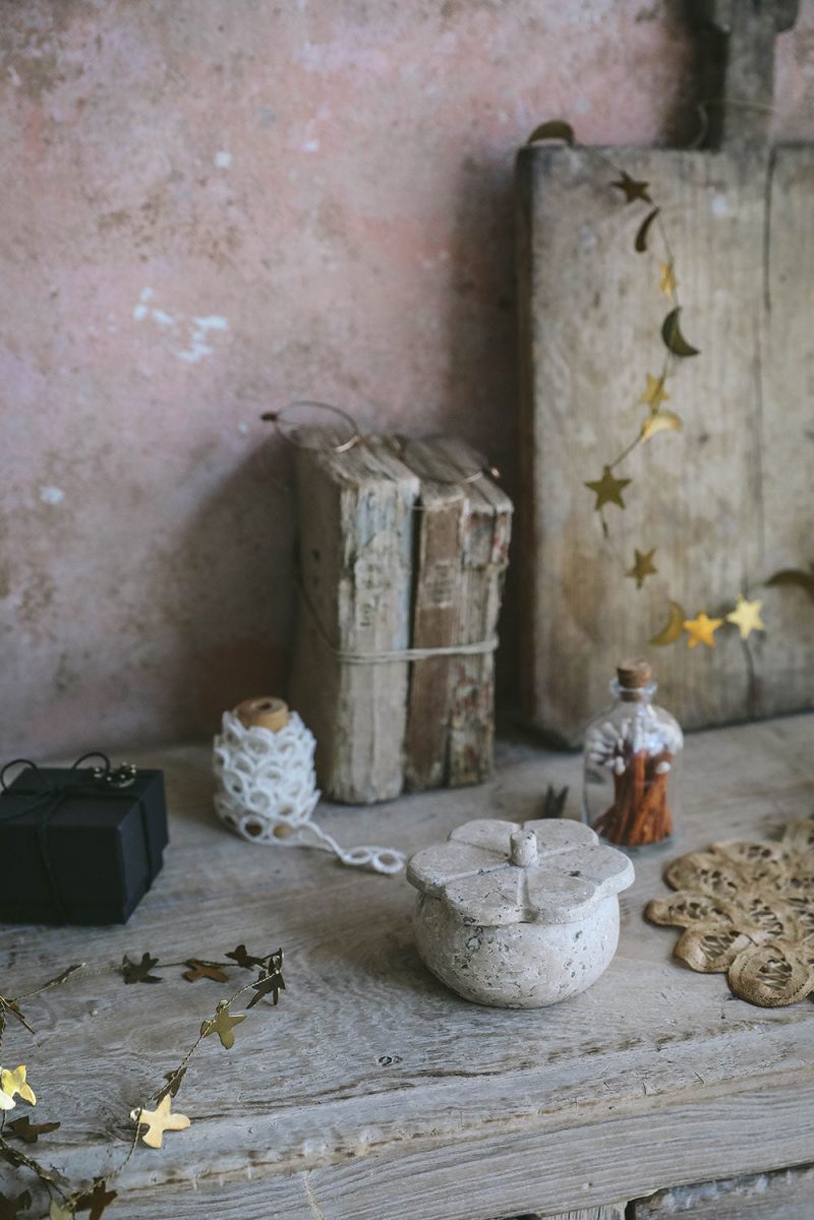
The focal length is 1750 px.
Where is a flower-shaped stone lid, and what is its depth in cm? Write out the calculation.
Pixel: (521, 871)
Endpoints: (407, 871), (631, 871)
Size in the image = 631 - 407 = 224 px
Real size ≈ 10.4 cm
Distance = focal length · real size / size in the image = 1750 · 10.4 / 224 = 81.2 cm
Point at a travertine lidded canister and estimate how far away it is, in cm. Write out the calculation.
Pixel: (519, 909)
Endpoints: (416, 919), (631, 882)
Size in the image = √((631 - 416)² + (919 - 882)²) = 218 px
Real size ≈ 9.9 cm
Distance = focal length · real size / size in the image = 1750 · 9.9 / 218 = 79.5 cm
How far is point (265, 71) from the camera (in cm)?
95.8
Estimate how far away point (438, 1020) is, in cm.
79.5
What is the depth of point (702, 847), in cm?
91.9
